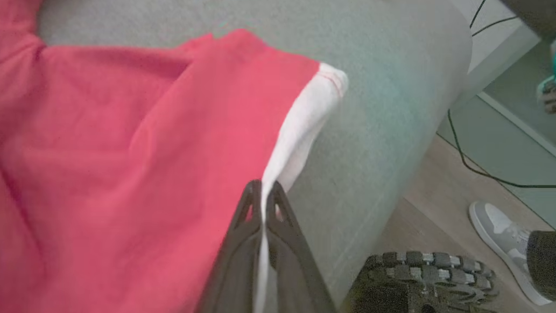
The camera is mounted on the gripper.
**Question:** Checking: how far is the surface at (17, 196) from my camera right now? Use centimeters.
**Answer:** about 10.1 centimeters

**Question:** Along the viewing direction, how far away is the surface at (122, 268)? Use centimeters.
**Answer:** about 10.1 centimeters

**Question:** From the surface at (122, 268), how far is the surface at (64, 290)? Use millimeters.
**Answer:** about 22 millimeters

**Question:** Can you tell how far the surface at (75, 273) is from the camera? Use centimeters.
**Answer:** about 9.6 centimeters

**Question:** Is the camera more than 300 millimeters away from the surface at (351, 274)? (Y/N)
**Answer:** N

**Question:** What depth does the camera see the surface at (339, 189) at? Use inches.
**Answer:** about 7.0 inches

